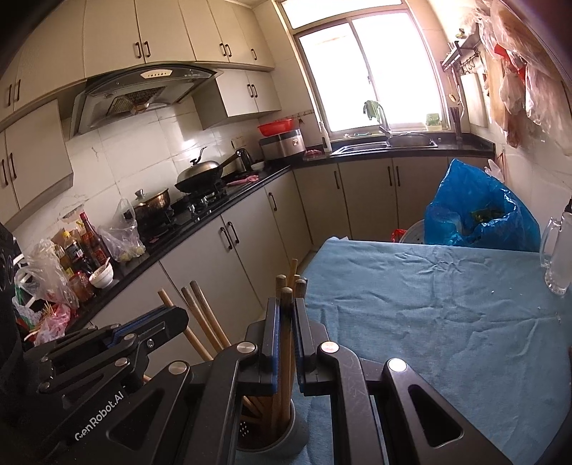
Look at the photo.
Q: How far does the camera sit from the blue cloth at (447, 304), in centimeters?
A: 29.1 centimeters
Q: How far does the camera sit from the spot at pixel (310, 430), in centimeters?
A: 20.3 centimeters
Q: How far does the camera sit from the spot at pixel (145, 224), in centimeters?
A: 90.5 centimeters
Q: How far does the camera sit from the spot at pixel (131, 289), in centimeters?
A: 67.9 centimeters
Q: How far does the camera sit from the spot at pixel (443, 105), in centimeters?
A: 110.1 centimeters
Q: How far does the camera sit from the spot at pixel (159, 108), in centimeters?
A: 113.5 centimeters
